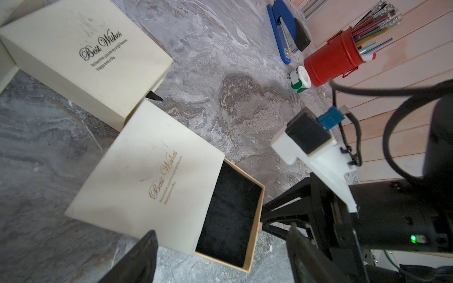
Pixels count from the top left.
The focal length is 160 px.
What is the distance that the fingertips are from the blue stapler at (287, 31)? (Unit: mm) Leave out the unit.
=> 437
